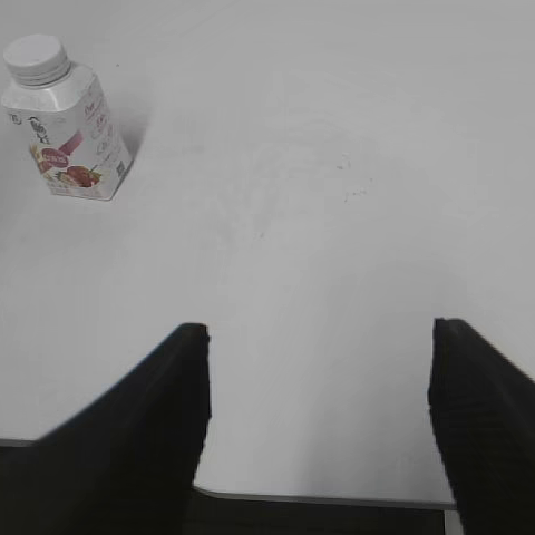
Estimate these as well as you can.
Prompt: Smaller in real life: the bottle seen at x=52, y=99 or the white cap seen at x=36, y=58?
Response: The white cap

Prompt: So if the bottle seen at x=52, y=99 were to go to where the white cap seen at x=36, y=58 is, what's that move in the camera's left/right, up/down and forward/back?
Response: Left: 0.5 centimeters; up: 2.5 centimeters; back: 1.2 centimeters

